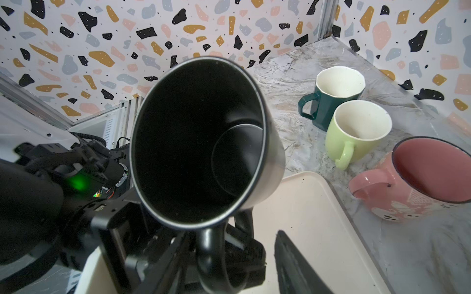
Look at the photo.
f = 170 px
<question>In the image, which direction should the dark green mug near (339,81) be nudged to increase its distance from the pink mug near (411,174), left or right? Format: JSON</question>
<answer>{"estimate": "left"}</answer>
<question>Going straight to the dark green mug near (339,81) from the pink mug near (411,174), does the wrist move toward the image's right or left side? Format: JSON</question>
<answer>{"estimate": "left"}</answer>
